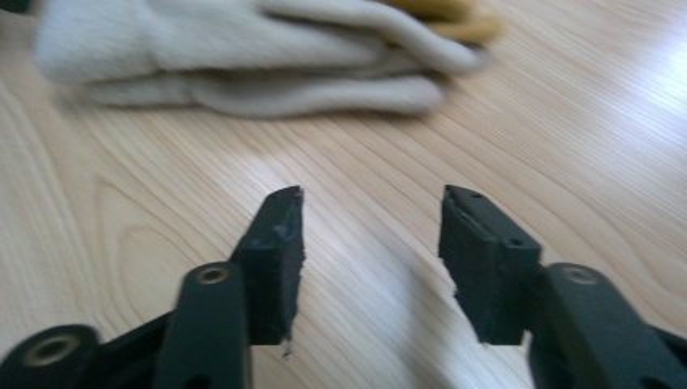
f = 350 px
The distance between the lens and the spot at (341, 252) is 127 mm.
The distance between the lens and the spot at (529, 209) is 136 mm.
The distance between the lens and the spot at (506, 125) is 159 mm.
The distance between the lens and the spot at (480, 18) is 171 mm.
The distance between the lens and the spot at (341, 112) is 163 mm.
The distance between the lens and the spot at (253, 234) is 75 mm.
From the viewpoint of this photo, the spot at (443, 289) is 120 mm away.
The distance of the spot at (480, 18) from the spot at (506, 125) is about 57 mm.
